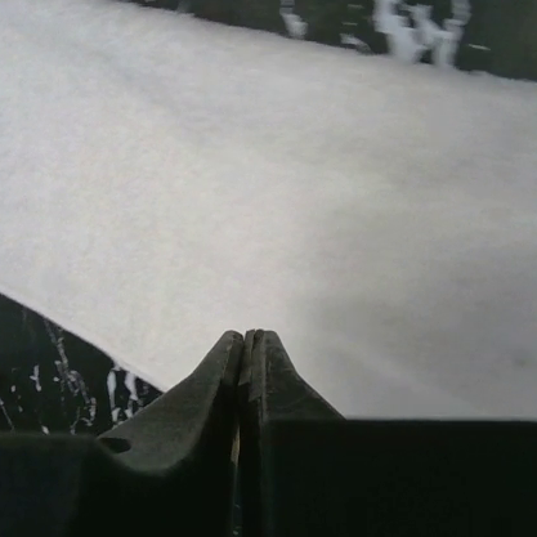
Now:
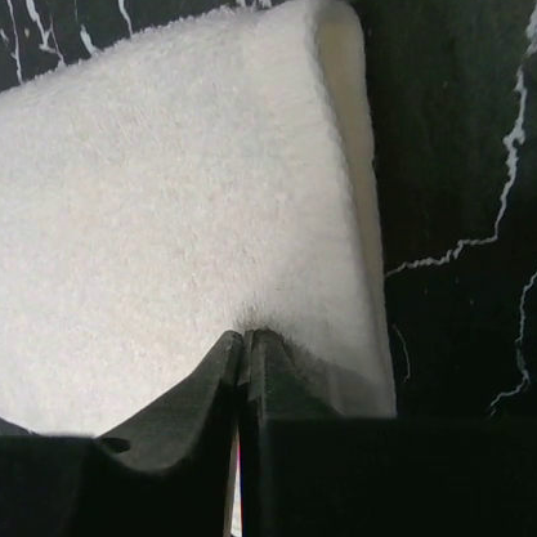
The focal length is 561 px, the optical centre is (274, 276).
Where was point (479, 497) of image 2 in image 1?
on the gripper
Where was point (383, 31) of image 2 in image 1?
out of view
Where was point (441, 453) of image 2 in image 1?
on the gripper
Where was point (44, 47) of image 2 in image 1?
out of view
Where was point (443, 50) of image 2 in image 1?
out of view
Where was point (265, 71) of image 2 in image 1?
out of view
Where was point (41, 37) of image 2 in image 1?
out of view
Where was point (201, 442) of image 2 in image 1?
on the gripper
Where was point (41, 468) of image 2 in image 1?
on the gripper
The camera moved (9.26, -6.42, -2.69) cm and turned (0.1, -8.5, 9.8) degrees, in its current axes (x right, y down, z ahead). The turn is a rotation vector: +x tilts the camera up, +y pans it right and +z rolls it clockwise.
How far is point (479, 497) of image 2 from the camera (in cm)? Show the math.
In image 1: it moves with the camera, so can't triangulate
Estimated depth: about 3.2 cm
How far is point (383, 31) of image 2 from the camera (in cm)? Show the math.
In image 1: out of view, so can't triangulate
Estimated depth: about 10.4 cm
